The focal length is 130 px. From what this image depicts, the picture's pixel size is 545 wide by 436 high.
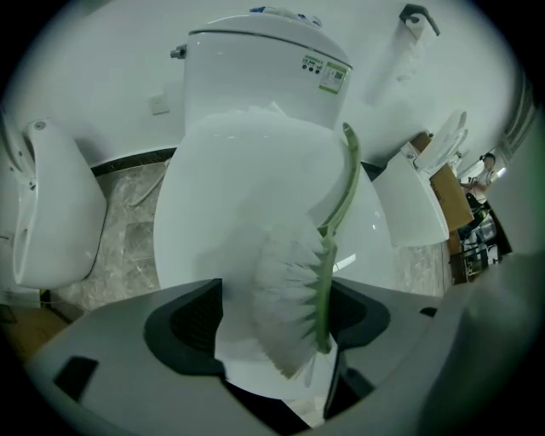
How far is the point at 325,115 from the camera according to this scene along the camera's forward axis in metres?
0.284

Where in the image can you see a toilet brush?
(295,297)

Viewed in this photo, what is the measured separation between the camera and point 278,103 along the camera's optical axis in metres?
0.256

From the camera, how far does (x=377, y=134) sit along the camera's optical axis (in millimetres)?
678

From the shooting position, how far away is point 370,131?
66.3cm

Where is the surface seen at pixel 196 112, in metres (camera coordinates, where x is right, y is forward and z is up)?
(-0.157, 0.198, 0.215)

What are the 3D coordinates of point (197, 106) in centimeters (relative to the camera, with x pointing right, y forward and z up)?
(-15.3, 19.0, 22.6)

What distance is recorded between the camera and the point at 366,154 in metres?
0.878

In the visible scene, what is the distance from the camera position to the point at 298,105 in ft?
0.863

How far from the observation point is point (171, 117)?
1.357 ft

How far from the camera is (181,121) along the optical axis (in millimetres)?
454
